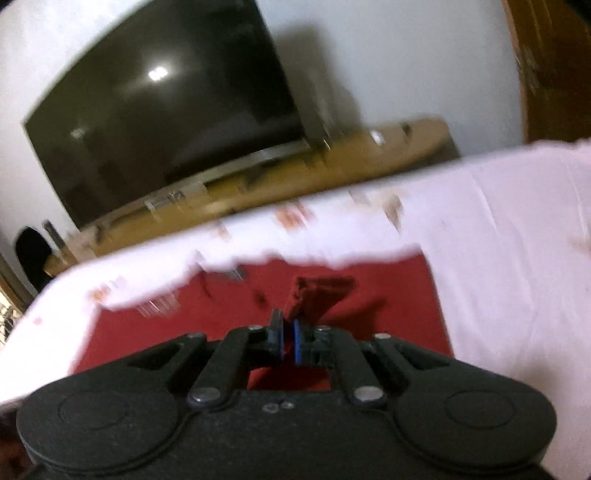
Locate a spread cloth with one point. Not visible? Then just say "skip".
<209, 311>
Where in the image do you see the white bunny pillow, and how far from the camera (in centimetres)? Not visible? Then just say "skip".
skip
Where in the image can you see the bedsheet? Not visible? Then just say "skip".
<499, 240>
